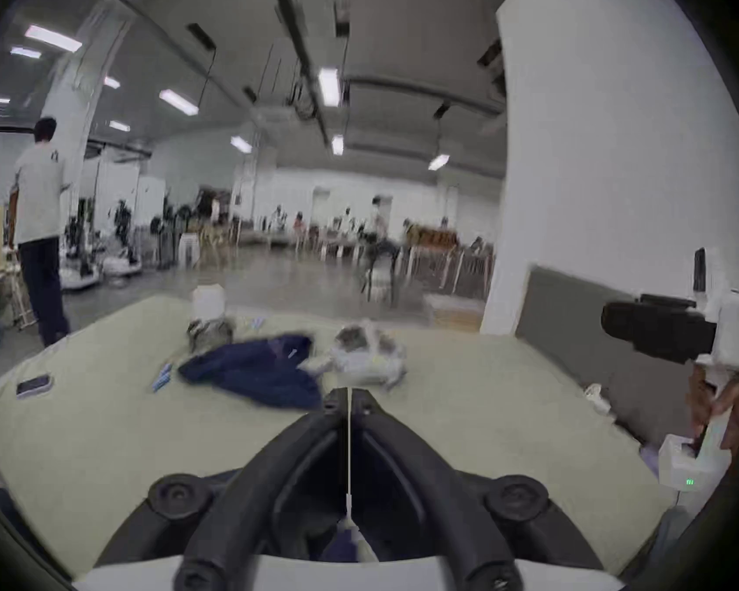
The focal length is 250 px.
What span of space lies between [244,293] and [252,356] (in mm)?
2727

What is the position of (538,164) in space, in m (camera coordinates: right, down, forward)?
(0.982, -0.734, 1.086)

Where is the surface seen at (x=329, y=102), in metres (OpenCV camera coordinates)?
(-0.719, -3.786, 3.868)

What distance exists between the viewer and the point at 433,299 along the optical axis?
394.9cm

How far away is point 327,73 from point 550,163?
12.719 feet

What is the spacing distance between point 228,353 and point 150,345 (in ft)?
1.215

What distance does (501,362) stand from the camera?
0.910 meters

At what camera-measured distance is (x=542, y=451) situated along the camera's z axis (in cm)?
43.5

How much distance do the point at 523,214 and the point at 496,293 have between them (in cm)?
54.3

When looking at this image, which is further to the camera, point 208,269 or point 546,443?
point 208,269

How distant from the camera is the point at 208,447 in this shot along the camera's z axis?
1.164ft

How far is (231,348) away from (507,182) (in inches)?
71.39

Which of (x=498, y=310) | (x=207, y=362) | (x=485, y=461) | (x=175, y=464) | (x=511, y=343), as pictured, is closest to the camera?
(x=175, y=464)

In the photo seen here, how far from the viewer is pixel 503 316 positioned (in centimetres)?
141.1

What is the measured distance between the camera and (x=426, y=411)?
0.595 metres

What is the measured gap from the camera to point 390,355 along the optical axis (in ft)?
2.374

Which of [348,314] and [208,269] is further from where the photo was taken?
[208,269]

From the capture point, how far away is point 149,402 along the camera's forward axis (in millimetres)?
394

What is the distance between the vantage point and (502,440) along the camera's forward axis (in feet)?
1.604

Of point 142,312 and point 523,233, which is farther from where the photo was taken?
point 523,233

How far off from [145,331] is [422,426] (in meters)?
1.002

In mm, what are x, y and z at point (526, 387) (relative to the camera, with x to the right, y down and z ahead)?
(552, 322, 724)

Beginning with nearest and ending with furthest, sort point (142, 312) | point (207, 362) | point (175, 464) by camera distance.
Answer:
point (175, 464)
point (207, 362)
point (142, 312)
